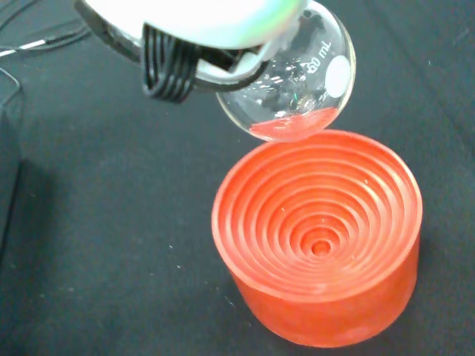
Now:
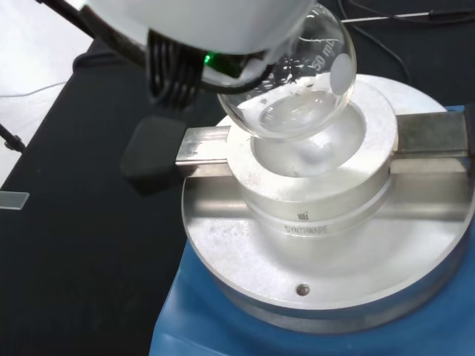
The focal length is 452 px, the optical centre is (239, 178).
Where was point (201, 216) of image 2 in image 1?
out of view
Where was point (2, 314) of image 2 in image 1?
out of view
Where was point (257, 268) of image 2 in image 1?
out of view
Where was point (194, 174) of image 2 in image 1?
out of view
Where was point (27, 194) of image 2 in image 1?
out of view
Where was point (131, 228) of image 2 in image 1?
out of view
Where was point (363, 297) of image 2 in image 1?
out of view
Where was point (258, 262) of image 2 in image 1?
out of view
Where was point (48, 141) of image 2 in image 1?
out of view
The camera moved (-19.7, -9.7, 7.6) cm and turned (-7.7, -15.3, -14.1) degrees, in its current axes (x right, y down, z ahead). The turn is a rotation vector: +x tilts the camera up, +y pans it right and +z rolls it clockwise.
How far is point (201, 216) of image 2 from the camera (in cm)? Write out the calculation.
In image 1: out of view, so can't triangulate
Estimated depth ≈ 22.8 cm
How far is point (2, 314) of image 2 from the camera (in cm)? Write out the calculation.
In image 1: out of view, so can't triangulate
Estimated depth ≈ 33.6 cm
